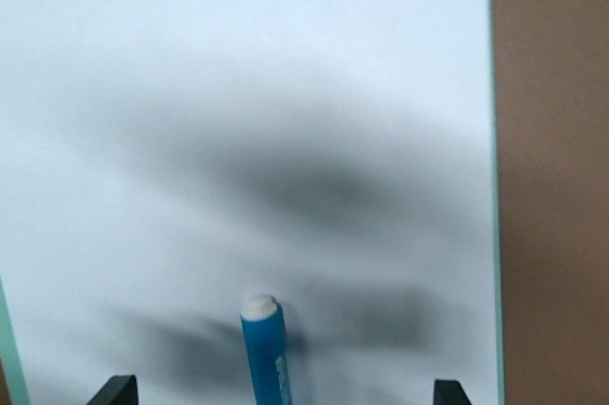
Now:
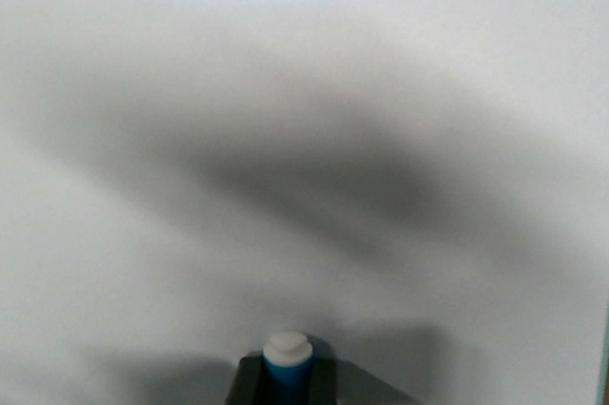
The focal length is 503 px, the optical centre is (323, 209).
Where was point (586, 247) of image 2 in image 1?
[473, 207]
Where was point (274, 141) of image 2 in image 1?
[237, 147]
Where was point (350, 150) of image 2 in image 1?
[293, 149]
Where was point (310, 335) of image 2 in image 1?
[276, 293]
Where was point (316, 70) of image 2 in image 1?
[263, 93]
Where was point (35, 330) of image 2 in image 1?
[72, 302]
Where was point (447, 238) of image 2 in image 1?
[370, 208]
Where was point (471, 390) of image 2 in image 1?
[401, 323]
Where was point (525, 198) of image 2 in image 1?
[423, 174]
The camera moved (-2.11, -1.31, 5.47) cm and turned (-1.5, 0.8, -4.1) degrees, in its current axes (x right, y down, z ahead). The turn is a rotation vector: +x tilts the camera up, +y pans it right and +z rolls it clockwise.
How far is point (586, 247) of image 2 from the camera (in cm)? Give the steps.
Same point in image 1: (473, 207)
Lens distortion: small
Without the rotation = (473, 207) rotated by (1.5, -0.8, 4.1) degrees = (466, 204)
Parallax in x = 466 - 586 = -120 px
Pixels from centre = 466 - 323 = 143 px
Depth = (focal length * move right - pixels from centre * move ahead) / parallax = (503 * (-2.11) - 143 * 5.47) / (-120) = (-1061.33 - 782.21) / (-120) = -1843.54 / (-120) = 15.4 cm
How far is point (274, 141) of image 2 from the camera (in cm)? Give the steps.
Same point in image 1: (237, 147)
Lens distortion: small
Without the rotation = (237, 147) rotated by (1.5, -0.8, 4.1) degrees = (235, 127)
Parallax in x = 235 - 274 = -39 px
Pixels from centre = 235 - 323 = -88 px
Depth = (focal length * move right - pixels from centre * move ahead) / parallax = (503 * (-2.11) - (-88) * 5.47) / (-39) = (-1061.33 - (-481.36)) / (-39) = -579.97 / (-39) = 14.9 cm
